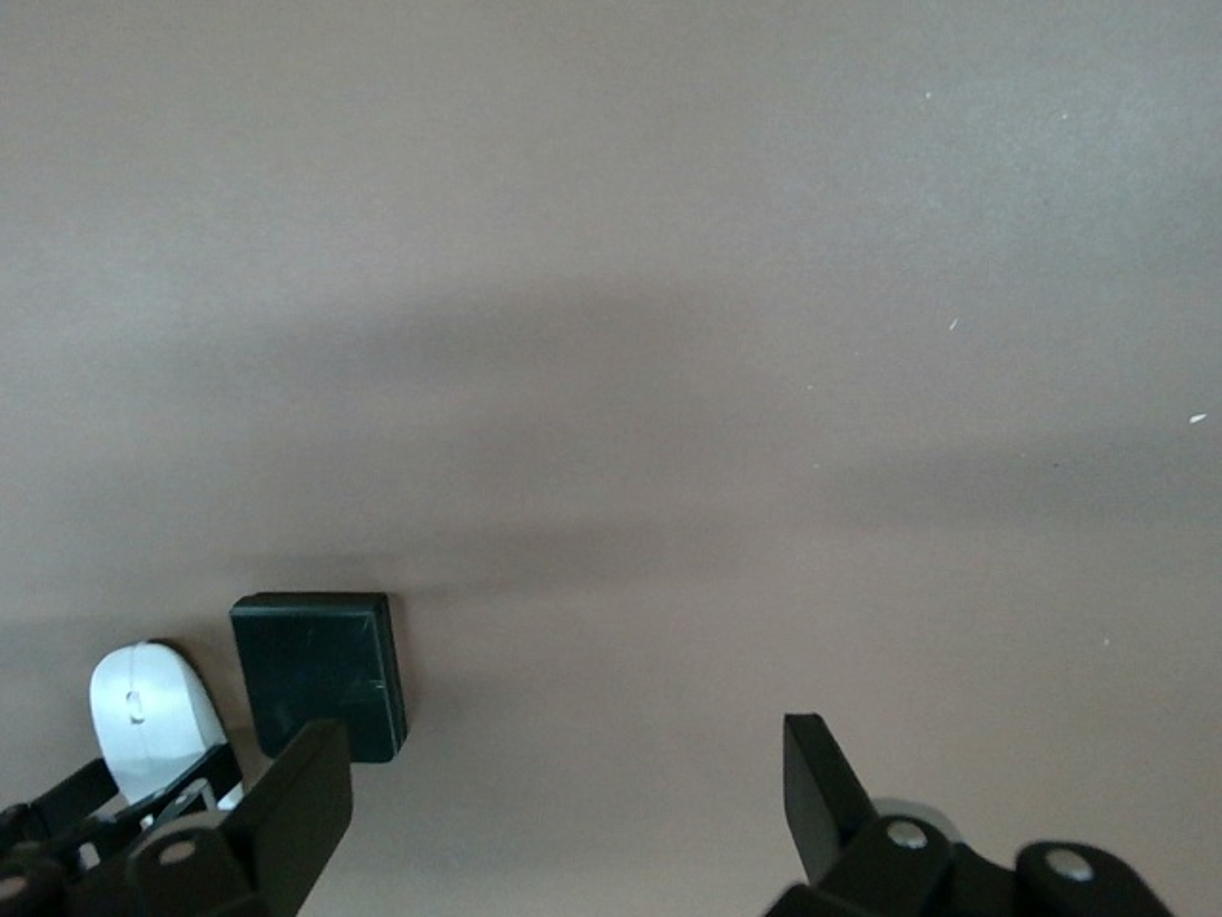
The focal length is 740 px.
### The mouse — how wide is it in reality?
5.6 cm

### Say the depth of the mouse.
35.8 cm

